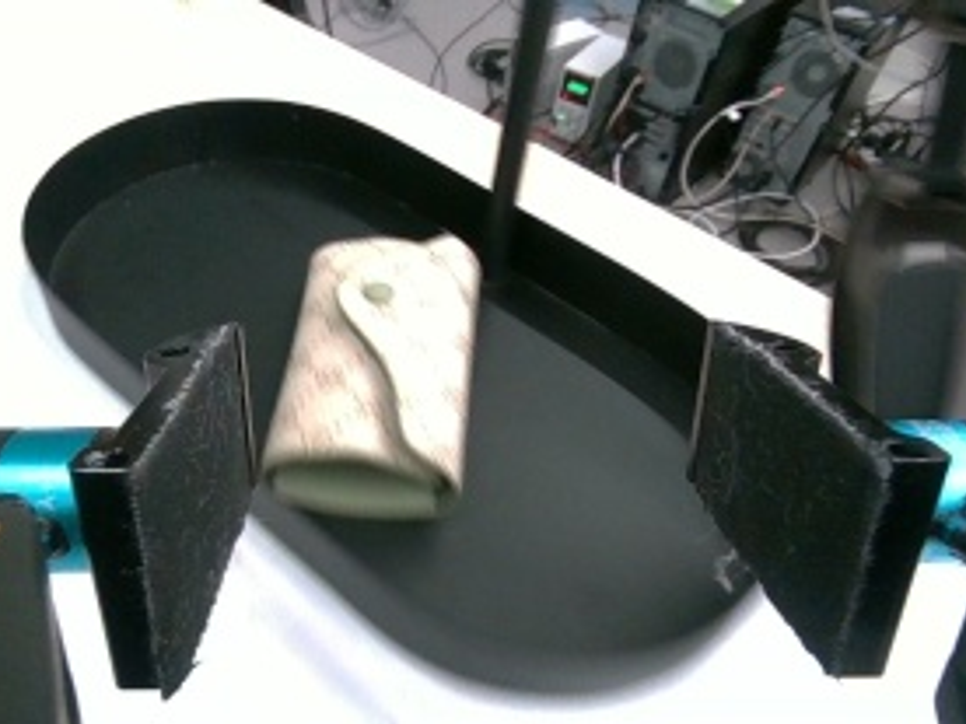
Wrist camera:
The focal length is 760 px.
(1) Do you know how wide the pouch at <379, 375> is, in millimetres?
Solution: 57 mm
